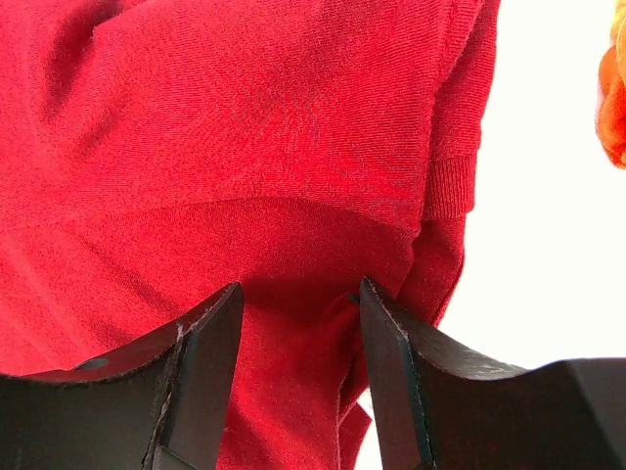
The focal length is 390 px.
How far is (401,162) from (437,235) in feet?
0.09

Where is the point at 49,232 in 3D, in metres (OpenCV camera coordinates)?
(-0.116, -0.002, 0.167)

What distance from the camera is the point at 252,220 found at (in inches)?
5.56

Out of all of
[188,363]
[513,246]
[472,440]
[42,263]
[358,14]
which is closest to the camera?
[472,440]

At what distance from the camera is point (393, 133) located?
120mm

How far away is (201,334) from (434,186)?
0.08 metres

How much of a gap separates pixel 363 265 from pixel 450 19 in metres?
0.08

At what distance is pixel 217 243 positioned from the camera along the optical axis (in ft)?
0.49

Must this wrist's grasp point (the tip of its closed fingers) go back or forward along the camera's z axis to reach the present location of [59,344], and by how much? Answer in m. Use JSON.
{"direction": "forward", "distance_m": 0.039}

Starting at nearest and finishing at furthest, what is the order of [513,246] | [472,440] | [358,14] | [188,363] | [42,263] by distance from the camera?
1. [472,440]
2. [188,363]
3. [358,14]
4. [513,246]
5. [42,263]

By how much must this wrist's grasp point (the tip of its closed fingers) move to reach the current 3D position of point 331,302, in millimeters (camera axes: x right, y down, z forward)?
(11, 5, 0)

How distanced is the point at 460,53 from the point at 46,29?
0.14 metres

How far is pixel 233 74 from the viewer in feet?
0.42

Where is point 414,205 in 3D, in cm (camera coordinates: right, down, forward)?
(3.2, -1.1, 12.5)

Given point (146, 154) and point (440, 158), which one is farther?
point (146, 154)

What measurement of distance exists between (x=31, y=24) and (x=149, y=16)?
0.160 feet

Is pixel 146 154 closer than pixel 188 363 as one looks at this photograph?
No

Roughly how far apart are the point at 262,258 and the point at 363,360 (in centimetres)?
5.5

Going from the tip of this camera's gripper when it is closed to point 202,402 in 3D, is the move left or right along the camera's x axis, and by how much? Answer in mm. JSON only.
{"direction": "left", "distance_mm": 21}

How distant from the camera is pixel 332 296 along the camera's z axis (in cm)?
14.8

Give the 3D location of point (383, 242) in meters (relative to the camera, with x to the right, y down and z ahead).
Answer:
(0.024, 0.002, 0.134)

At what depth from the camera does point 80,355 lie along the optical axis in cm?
18.5

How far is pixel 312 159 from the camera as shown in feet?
0.42

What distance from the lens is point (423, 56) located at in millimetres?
112

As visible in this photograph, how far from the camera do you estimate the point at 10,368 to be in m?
0.21

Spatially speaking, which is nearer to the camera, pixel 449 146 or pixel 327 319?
pixel 449 146

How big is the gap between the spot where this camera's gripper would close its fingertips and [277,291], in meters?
0.009
